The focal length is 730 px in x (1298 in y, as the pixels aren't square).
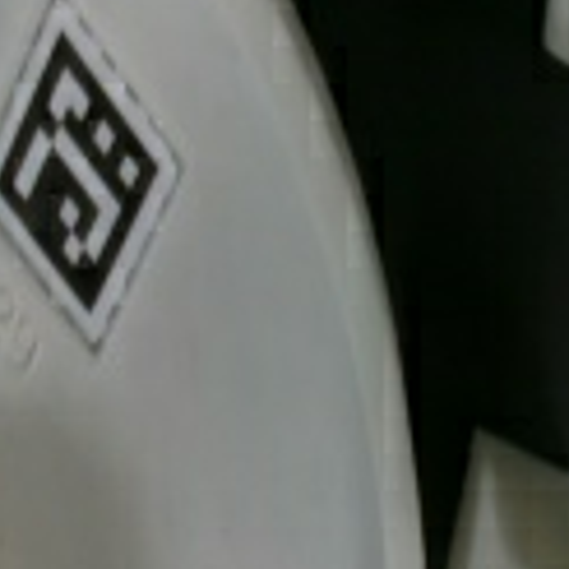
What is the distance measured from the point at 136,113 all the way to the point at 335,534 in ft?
0.180

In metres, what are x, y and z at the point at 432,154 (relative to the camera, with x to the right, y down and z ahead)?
(0.026, -0.013, 0.126)

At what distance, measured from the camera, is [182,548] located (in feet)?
0.455

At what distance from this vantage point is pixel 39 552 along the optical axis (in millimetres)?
141

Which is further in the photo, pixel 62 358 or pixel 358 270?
pixel 62 358

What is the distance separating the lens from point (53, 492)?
0.454 ft

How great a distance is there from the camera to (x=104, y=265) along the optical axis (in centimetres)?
13.0

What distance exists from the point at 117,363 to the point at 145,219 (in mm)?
16

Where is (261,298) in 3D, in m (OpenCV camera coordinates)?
(-0.004, 0.001, 0.129)

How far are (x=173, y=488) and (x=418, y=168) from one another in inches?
2.18

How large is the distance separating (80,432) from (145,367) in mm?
14

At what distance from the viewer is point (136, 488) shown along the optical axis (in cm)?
13.7

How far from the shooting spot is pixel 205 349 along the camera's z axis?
13.1 cm

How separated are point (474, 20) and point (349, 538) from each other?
0.057 meters

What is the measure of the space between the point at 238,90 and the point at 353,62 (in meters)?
0.020

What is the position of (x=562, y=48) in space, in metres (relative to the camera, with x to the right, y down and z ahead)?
(0.037, -0.018, 0.094)

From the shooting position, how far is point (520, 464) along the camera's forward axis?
130 millimetres

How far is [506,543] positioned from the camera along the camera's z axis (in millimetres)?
114

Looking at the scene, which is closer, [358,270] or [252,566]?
[358,270]

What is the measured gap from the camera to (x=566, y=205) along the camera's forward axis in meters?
0.125
